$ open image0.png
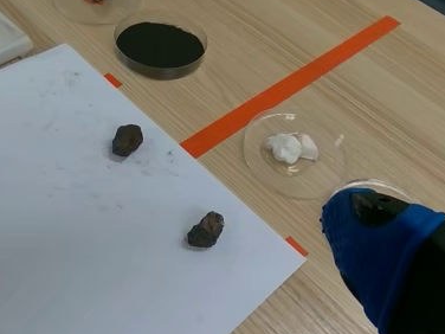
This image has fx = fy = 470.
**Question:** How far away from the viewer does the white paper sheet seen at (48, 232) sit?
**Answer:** 0.311 m.

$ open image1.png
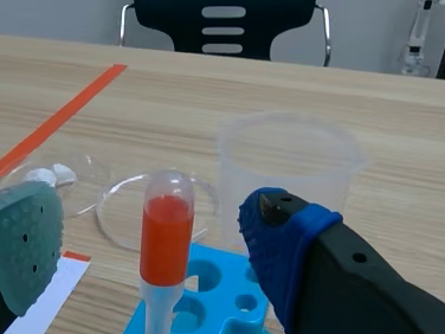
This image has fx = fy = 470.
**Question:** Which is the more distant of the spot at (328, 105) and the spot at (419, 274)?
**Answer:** The spot at (328, 105).

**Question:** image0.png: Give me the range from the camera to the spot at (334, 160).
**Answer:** 0.397 m.

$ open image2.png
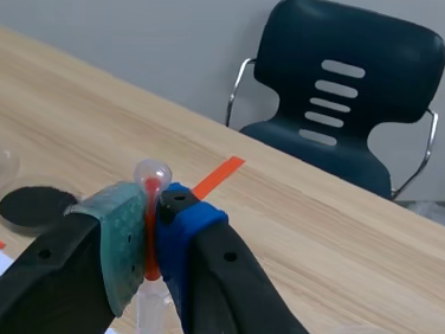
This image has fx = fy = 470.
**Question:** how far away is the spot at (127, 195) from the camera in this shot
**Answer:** 0.114 m.

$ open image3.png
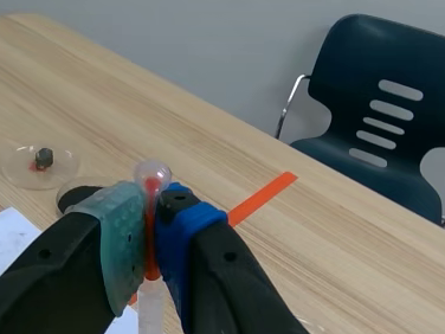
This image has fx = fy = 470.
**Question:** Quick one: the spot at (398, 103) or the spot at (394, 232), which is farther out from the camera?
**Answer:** The spot at (398, 103).

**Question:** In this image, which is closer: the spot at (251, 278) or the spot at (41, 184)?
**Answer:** The spot at (251, 278).

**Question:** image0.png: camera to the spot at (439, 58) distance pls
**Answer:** 0.514 m.

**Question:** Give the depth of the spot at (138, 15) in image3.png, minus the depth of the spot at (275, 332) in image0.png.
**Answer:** 0.920 m.

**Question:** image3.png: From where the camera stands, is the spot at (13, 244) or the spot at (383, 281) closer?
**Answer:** The spot at (13, 244).

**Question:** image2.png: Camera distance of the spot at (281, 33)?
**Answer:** 1.186 m.

